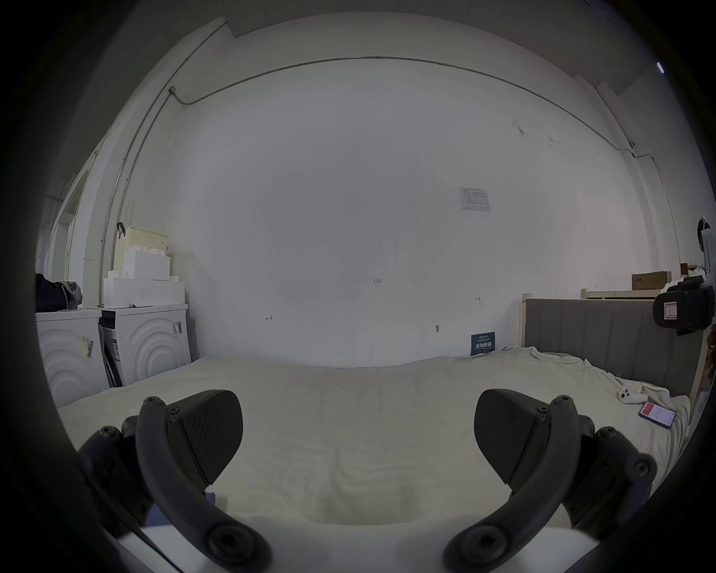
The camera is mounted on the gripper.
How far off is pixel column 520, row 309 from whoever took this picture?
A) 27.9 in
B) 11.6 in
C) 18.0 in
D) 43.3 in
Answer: D
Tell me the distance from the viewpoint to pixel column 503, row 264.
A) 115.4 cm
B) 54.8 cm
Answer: A
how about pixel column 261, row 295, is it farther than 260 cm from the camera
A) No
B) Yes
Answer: A
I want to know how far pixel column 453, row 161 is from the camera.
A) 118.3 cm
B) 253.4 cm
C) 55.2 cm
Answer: A
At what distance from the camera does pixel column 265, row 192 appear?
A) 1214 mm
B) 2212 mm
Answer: A
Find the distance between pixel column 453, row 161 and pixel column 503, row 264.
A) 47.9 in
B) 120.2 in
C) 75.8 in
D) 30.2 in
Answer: D
